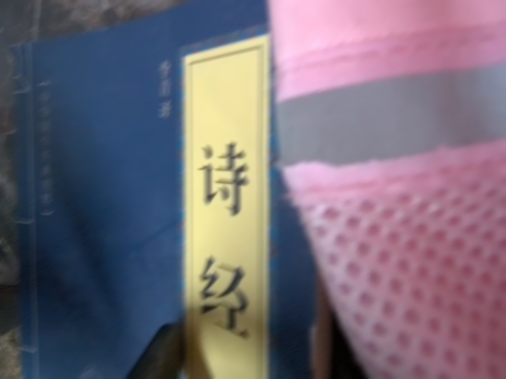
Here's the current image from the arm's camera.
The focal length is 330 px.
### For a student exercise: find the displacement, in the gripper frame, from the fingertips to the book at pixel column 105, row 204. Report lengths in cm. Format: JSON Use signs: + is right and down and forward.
{"right_cm": -4.8, "down_cm": -2.0, "forward_cm": 3.4}

